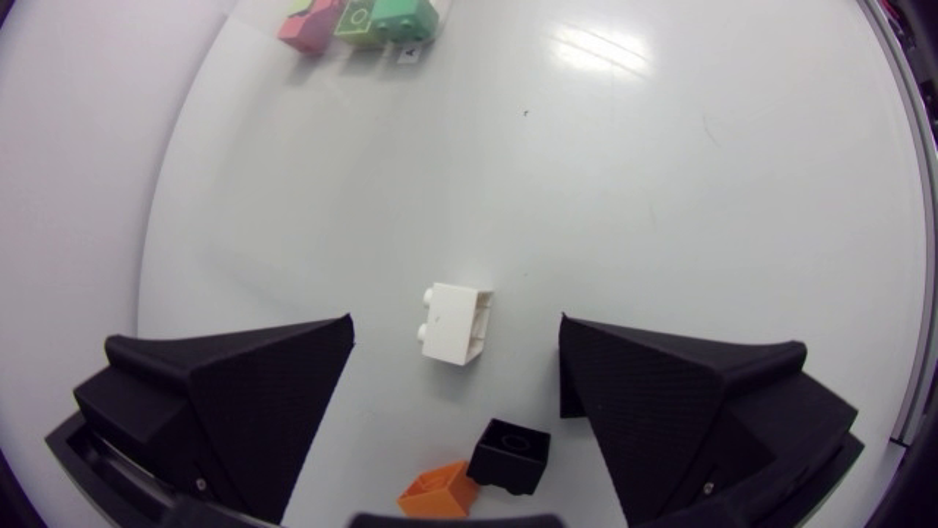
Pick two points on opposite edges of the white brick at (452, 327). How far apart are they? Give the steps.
Real size ≈ 3.2 cm
Edges: (447, 362), (460, 287)
Apparent size = √((460 − 447)² + (362 − 287)²) = 76 px
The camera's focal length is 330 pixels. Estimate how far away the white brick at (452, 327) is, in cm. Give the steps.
Distance from the camera = focal length × real size / apparent size = 330 × 3.2 / 76 = 13.9 cm
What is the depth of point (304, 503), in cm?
17.6
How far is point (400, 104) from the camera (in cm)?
19.2
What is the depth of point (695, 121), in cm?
13.6
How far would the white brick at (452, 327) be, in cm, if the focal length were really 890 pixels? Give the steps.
Distance from the camera = focal length × real size / apparent size = 890 × 3.2 / 76 = 37.5 cm
